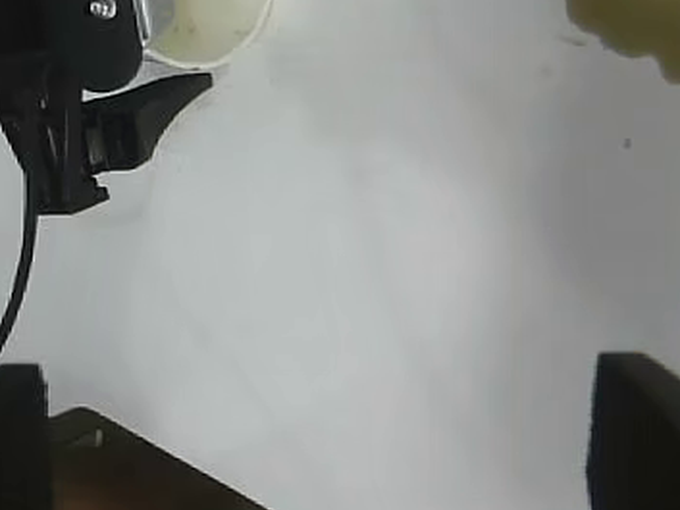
Which is farther away in this picture, the point at 534,24 or the point at 413,487?
point at 413,487
Find the depth of the point at 549,181. Answer in centimeters. Number only.
34.6
What's the distance from my viewpoint to the point at 420,172? Answer in centimeters. Number only.
37.6
Which has the larger depth value, the point at 611,305 or the point at 128,241?
point at 128,241
How far do you reckon the point at 611,305 is from the point at 573,378? Answer in centimeters. Number only.
3.0
Range to the point at 573,378? Answer in centimeters. Number only.
35.0
